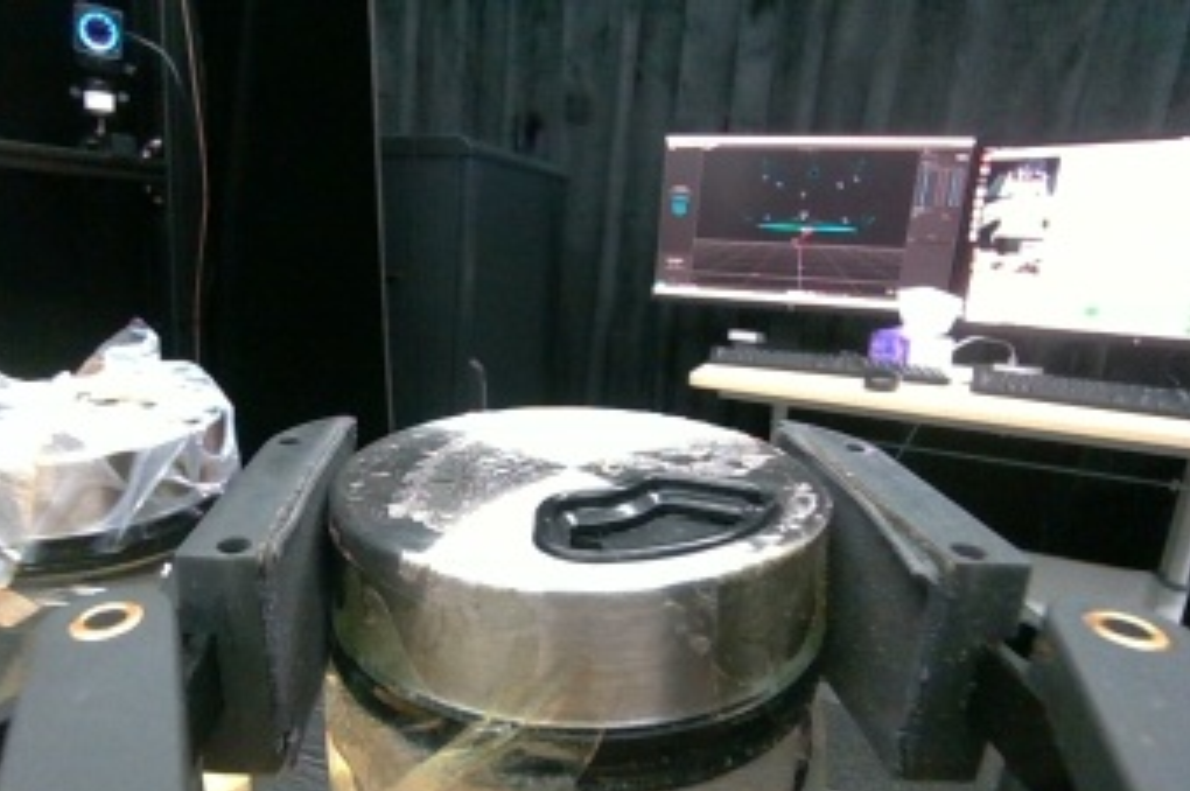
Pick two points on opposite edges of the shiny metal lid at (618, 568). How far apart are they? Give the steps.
Actual size ≈ 4.9 cm
Edges: (341, 568), (824, 568)
Size in the image = 824 - 341 = 483 px
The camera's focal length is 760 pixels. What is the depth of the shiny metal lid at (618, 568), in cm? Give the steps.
Depth = focal length × actual size / size in the image = 760 × 4.9 / 483 = 7.7 cm
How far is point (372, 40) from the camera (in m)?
1.288
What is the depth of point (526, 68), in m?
2.059
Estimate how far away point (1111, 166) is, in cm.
134.0
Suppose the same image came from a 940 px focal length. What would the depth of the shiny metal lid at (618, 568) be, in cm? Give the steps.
Depth = focal length × actual size / size in the image = 940 × 4.9 / 483 = 9.5 cm
